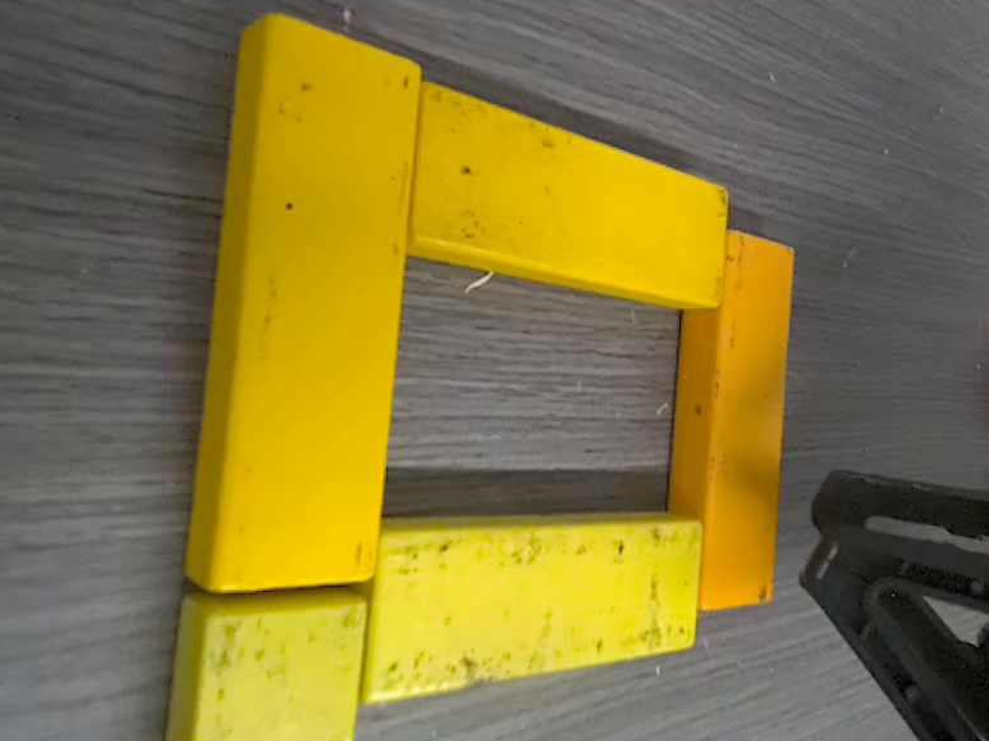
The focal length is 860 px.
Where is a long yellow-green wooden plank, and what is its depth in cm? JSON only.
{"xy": [561, 591], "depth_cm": 18.4}
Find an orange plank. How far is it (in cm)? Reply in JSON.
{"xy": [732, 340], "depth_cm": 22.1}
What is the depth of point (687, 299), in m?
0.21
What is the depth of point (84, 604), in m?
0.14
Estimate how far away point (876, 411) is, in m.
0.29
